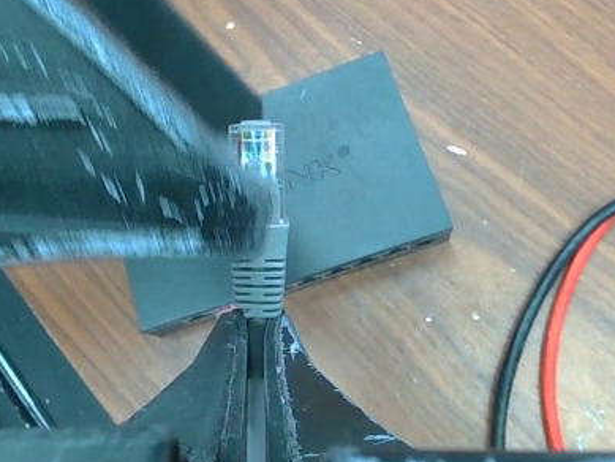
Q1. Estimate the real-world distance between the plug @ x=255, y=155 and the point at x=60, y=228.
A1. 1.8 in

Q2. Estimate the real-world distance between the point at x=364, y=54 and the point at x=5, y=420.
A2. 11.0 in

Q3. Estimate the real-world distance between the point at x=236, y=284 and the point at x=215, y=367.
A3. 1.3 in

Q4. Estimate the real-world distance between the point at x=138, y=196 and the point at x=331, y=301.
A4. 8.9 in

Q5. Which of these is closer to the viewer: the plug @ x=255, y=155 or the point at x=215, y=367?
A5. The point at x=215, y=367

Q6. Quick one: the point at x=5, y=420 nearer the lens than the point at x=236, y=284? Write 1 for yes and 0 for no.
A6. 0

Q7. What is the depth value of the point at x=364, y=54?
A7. 13.8 in

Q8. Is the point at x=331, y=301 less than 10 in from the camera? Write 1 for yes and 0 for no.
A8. 0

